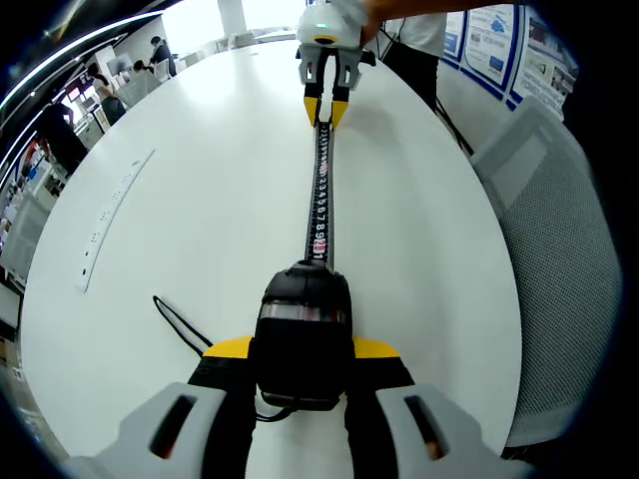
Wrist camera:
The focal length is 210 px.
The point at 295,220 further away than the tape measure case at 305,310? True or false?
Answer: true
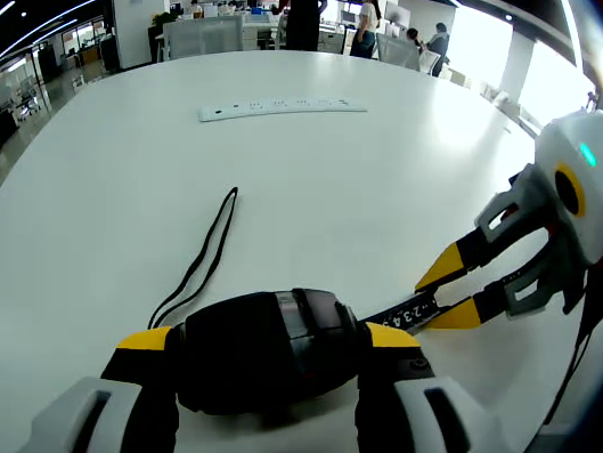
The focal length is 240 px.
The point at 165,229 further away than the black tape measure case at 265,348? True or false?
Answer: true
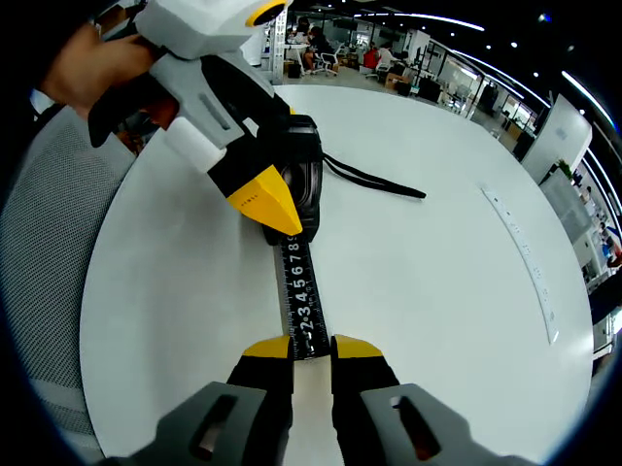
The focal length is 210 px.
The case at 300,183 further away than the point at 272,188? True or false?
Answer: true
